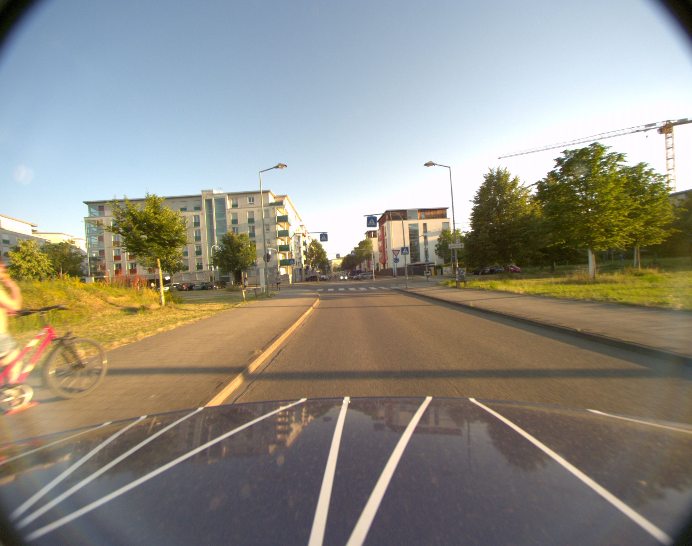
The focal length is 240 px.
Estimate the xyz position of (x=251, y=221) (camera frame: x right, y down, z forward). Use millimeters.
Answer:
(-18708, -10494, 47278)

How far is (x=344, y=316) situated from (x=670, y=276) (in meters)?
23.2

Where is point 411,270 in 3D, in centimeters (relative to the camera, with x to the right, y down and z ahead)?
(1238, -107, 4715)

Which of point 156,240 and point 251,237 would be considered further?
point 251,237

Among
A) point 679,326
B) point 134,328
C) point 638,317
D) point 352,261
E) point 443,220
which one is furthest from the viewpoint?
point 352,261

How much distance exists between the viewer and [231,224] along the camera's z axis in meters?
47.3

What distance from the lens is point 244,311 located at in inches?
418

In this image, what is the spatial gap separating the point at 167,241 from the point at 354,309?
28.1 ft

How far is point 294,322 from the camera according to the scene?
7.92m

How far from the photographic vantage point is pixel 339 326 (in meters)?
7.59

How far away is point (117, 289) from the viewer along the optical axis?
13.4 meters

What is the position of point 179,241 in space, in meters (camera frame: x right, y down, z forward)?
(-7.51, -1.55, 10.88)

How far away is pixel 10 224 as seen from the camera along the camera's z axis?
54193 mm

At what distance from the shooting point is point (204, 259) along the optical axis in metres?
47.4

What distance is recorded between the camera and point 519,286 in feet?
47.9

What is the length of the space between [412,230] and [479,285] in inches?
1588

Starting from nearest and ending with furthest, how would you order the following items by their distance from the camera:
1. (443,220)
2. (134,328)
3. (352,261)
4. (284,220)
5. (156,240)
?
(134,328) < (156,240) < (284,220) < (443,220) < (352,261)

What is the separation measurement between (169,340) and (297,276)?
51.2 m

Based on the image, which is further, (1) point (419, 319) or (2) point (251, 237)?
(2) point (251, 237)

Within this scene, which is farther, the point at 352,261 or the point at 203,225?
the point at 352,261

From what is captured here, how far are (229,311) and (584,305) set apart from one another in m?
13.5

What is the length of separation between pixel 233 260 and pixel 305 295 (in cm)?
1275

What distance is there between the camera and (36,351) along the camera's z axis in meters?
2.65
